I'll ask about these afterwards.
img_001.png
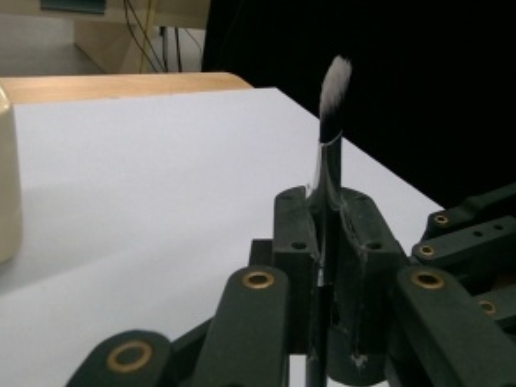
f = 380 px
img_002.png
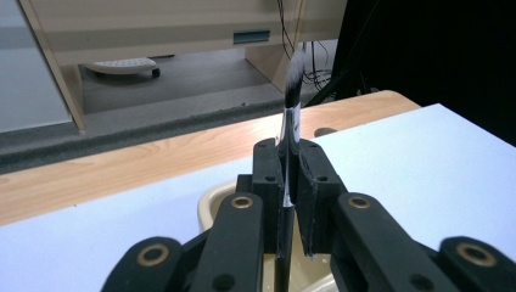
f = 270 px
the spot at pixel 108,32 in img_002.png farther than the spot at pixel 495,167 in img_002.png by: 72.1 cm
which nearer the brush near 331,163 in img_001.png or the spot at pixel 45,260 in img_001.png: the brush near 331,163 in img_001.png
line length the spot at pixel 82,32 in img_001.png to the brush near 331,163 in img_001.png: 212.3 cm
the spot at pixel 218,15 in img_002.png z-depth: 123.4 cm
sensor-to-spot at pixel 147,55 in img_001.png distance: 163.6 cm
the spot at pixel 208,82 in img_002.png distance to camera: 174.5 cm
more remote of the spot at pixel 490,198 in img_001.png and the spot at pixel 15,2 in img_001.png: the spot at pixel 15,2 in img_001.png
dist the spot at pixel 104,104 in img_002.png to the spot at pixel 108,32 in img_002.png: 50.4 cm
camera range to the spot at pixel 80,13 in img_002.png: 100.8 cm
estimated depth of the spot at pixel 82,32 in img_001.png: 187.9 cm
